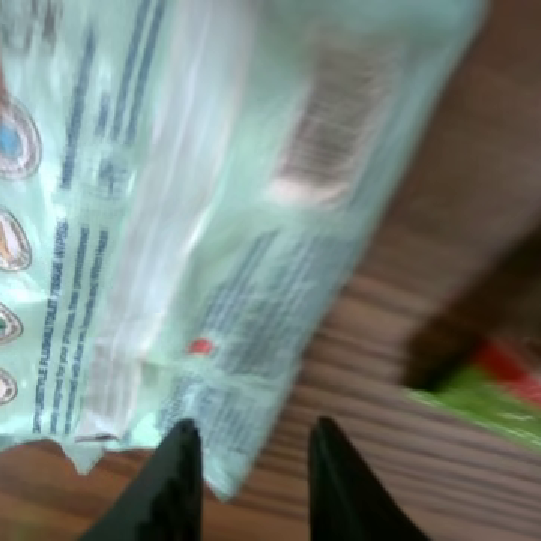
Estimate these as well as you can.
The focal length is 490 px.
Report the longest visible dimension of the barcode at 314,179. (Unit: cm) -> 3 centimetres.
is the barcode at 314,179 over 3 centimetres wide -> No.
